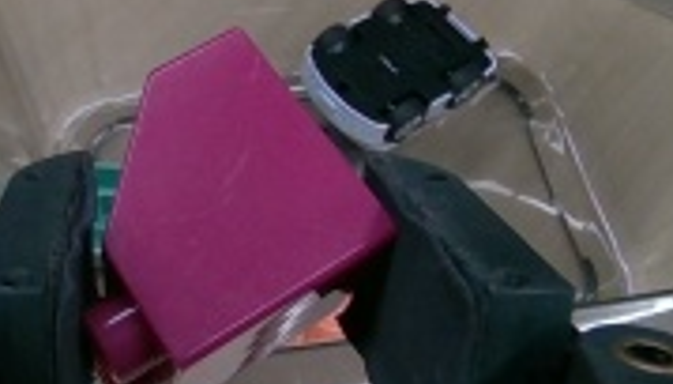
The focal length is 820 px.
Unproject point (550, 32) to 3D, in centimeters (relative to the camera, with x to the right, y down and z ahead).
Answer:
(8.4, -6.6, 36.0)

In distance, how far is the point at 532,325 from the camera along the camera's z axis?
0.255ft

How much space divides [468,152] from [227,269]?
246 mm

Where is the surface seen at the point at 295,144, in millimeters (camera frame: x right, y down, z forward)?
(-5, -6, 98)

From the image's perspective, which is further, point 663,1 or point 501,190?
point 663,1

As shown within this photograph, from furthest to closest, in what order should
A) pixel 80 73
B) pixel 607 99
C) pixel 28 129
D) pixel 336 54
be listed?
pixel 607 99 → pixel 80 73 → pixel 336 54 → pixel 28 129

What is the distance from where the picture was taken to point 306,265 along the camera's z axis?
9.0 centimetres

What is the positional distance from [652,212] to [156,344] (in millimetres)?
279

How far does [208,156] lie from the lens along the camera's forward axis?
0.096 m

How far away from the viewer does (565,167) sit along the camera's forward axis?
33.2cm

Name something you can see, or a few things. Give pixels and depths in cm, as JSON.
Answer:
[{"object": "magenta block", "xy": [227, 201], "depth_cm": 9.3}]

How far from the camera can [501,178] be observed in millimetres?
324

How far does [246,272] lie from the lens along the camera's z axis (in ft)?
0.290

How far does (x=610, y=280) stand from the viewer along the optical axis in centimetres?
31.5

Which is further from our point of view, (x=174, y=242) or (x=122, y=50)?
(x=122, y=50)

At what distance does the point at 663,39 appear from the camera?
368 mm

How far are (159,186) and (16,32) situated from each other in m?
0.178
